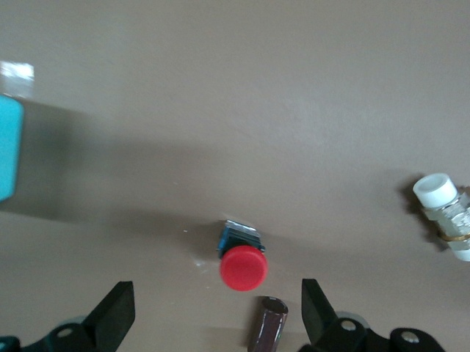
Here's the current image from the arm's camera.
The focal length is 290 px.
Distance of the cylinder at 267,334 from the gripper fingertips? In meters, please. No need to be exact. I'd put it at 0.17 meters.
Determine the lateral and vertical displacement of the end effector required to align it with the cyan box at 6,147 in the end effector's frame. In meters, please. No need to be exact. Move 0.19 meters left and 0.08 meters up.
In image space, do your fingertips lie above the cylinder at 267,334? Yes.
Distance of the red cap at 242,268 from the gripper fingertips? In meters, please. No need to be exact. I'd put it at 0.06 meters.
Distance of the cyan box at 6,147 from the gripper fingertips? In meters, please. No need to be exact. I'd put it at 0.22 meters.
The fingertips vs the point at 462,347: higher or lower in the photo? In the photo, the fingertips appear higher than the point at 462,347.
